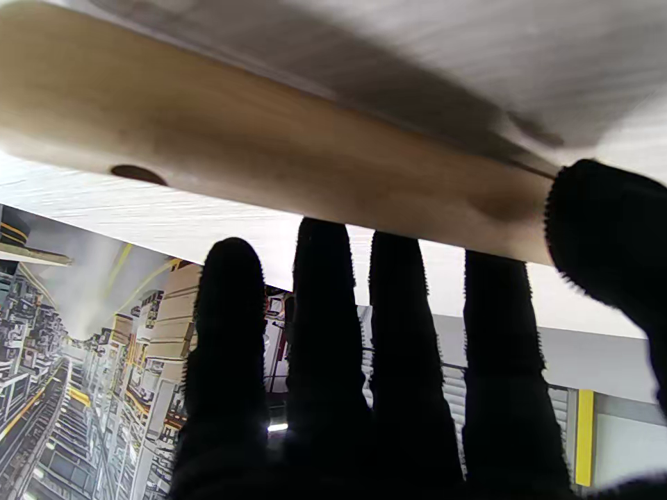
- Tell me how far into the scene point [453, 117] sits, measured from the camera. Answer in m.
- Around 0.096 meters.
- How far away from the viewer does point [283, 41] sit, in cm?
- The depth is 8.0 centimeters.
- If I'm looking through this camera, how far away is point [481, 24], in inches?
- About 2.7 inches.
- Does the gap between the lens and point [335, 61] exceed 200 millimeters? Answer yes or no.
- no
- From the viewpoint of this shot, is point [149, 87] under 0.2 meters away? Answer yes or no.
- yes
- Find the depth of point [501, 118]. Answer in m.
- 0.094 meters.
